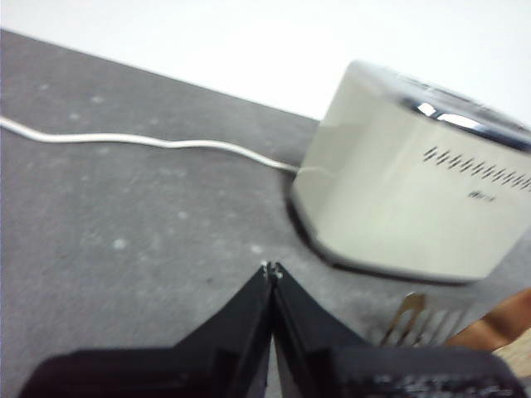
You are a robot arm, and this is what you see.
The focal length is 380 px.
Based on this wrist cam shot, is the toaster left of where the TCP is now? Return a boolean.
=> false
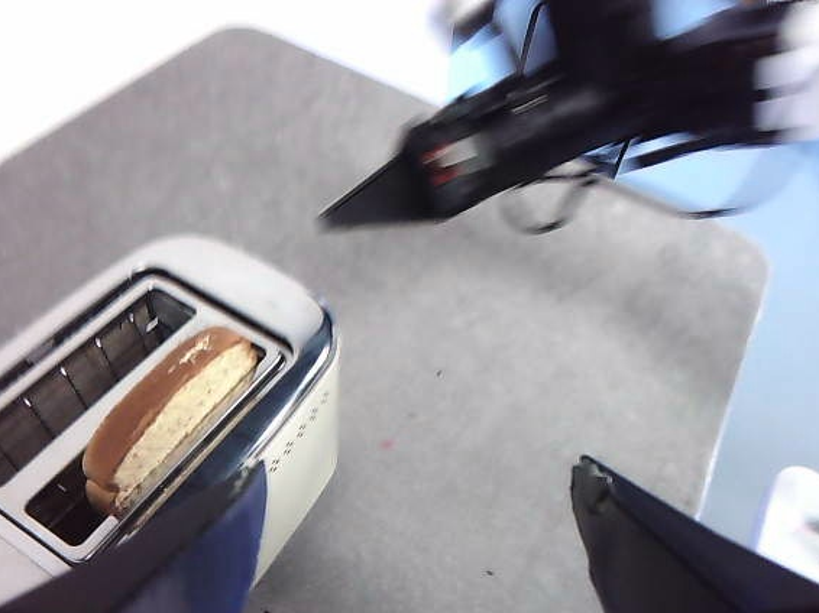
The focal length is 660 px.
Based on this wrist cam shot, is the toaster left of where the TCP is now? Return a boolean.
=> true
